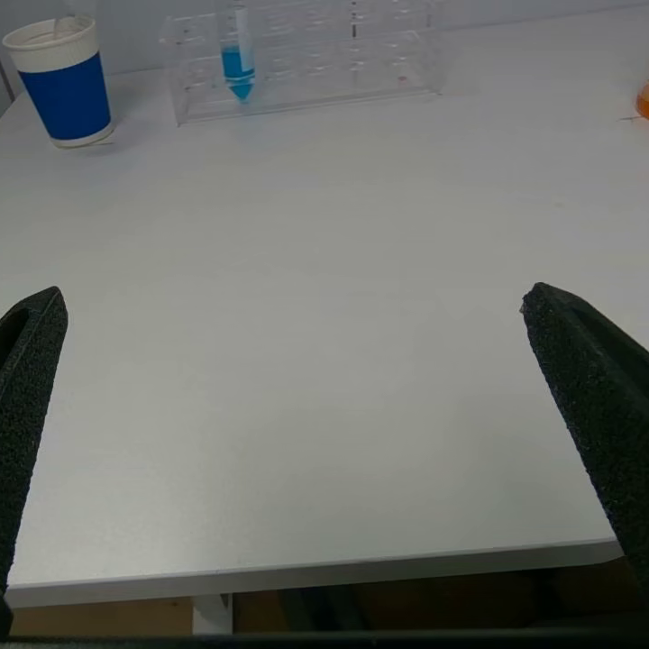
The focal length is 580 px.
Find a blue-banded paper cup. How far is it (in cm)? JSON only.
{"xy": [56, 61], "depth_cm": 46.2}
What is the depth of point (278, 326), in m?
0.311
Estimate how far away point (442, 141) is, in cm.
43.6
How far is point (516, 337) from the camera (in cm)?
28.3
